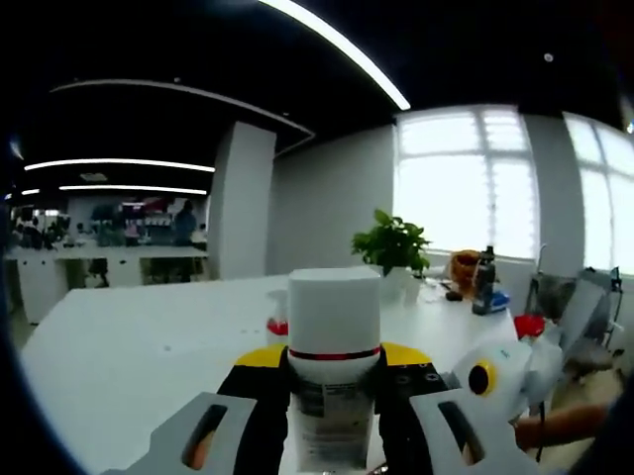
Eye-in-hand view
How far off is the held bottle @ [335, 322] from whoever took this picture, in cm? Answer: 8.5 cm
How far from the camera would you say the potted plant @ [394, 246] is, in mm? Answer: 852 mm
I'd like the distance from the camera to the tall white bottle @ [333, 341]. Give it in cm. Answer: 8.5 cm
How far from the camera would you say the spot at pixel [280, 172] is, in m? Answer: 3.978 m
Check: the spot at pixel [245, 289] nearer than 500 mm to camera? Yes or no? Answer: No
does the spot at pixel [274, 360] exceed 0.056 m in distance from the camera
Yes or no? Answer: Yes
